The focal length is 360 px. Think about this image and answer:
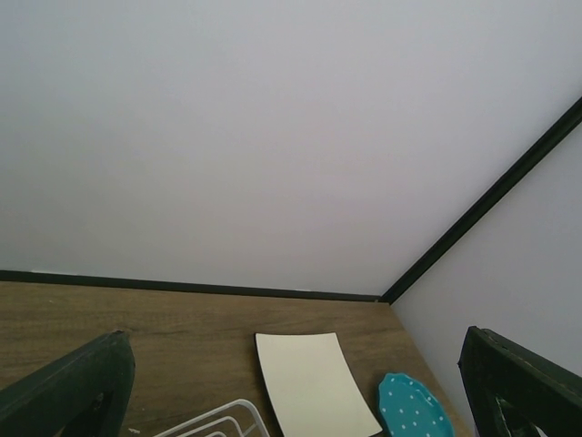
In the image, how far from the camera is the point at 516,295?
82.9 centimetres

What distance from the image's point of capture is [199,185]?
57.5cm

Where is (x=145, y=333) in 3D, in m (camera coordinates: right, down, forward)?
(-0.243, 0.182, 0.575)

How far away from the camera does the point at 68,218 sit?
1.732ft

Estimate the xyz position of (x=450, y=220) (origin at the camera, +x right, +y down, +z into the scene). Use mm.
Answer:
(415, -2, 945)

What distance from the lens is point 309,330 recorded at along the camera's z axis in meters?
0.782

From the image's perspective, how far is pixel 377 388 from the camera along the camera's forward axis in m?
0.756

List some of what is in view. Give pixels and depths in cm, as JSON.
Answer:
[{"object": "square cream plate", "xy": [314, 387], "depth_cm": 65.7}, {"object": "teal dotted plate", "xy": [414, 410], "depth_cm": 75.0}]

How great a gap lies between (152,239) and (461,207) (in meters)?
0.745

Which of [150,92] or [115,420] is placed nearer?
[115,420]

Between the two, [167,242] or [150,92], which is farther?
[167,242]

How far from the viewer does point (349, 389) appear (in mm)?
692

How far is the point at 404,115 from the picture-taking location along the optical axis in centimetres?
63.3

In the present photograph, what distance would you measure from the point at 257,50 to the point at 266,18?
0.040 m

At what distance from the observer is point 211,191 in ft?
1.941

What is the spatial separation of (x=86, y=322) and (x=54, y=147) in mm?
263

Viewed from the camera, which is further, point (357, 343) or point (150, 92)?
point (357, 343)

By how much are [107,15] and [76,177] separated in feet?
0.720
